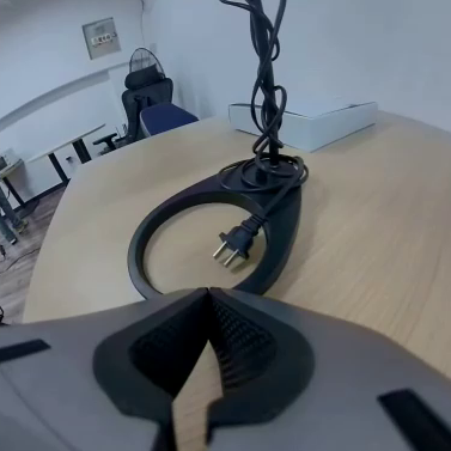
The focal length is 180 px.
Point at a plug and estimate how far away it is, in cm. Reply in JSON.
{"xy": [239, 238], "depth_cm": 13.9}
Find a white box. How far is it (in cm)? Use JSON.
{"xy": [311, 126], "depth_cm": 25.7}
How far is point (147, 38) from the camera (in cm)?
198.1
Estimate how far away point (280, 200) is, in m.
0.17
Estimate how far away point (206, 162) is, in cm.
31.8
